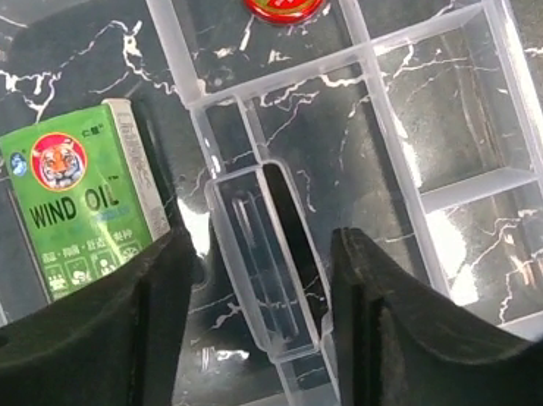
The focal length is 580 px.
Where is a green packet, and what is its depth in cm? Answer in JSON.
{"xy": [87, 197], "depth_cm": 15.0}
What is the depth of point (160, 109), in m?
0.173
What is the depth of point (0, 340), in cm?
7.4
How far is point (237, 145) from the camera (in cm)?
17.2
